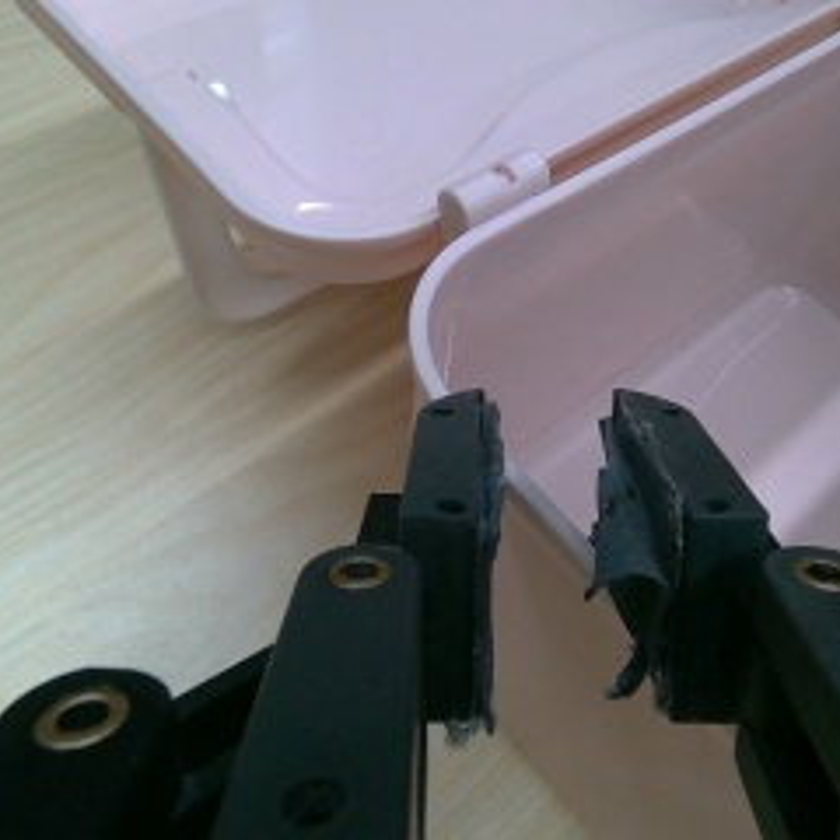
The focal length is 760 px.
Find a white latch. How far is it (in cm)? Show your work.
Pixel: (505, 183)
Endpoints: (442, 218), (547, 161)
Size in the image = √((547 − 442)² + (218 − 161)²) = 119 px
Physical size ≈ 2.1 cm
Depth = focal length × physical size ÷ size in the image = 760 × 2.1 ÷ 119 = 13.4 cm
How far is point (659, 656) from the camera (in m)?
0.08
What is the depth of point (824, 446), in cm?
27.2
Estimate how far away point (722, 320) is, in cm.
29.1
